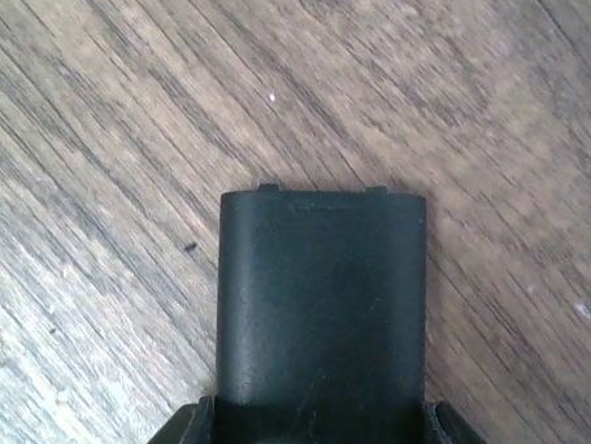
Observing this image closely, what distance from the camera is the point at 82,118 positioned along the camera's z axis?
105 mm

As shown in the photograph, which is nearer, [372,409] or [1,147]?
[372,409]

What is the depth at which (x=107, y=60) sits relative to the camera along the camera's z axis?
106mm

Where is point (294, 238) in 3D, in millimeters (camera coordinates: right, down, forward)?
(0, 3, 91)

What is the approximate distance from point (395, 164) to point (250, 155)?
0.029 m

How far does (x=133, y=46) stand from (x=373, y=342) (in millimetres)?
75

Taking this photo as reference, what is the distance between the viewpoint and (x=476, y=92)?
3.93 inches

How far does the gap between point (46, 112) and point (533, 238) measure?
3.96 inches

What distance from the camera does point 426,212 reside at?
0.326 ft

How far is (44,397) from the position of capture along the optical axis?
103 mm

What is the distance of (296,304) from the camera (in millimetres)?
89

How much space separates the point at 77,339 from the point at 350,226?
5.9 cm

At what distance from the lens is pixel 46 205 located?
0.105 m

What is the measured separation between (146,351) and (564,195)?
0.089 m

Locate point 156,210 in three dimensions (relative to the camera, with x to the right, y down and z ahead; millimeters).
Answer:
(-27, -2, 103)

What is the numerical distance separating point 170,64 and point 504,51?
0.067 meters

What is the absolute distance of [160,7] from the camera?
105mm

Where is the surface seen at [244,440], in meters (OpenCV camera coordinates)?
(-0.008, 0.036, 0.081)

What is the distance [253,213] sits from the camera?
92mm
